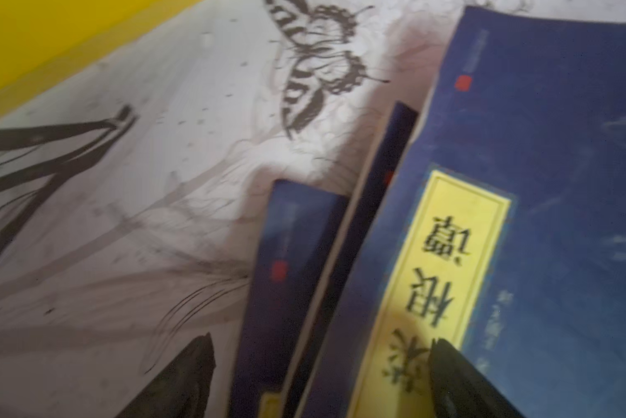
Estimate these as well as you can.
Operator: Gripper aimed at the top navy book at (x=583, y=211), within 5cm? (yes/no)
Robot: No
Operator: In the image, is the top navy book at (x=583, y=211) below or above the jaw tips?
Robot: Above
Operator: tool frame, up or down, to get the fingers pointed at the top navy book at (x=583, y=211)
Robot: Up
